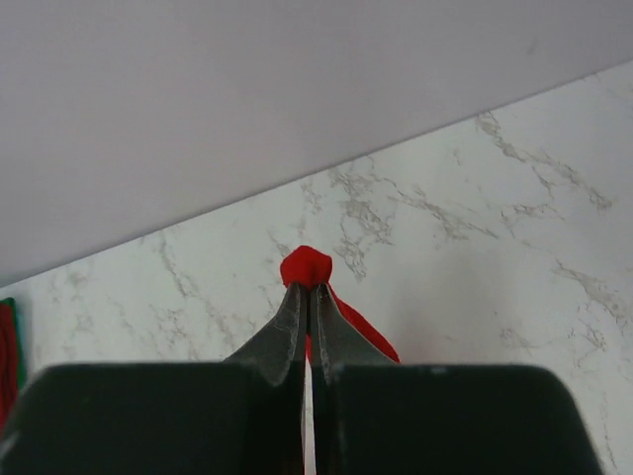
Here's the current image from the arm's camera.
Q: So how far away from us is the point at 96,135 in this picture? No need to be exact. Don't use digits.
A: Thirteen inches
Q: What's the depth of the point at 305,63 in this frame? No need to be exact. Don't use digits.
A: Eleven inches
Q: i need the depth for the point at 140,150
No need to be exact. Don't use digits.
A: Fourteen inches
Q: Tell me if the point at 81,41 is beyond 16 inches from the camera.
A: Nope
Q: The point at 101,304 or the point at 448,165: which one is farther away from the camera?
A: The point at 101,304
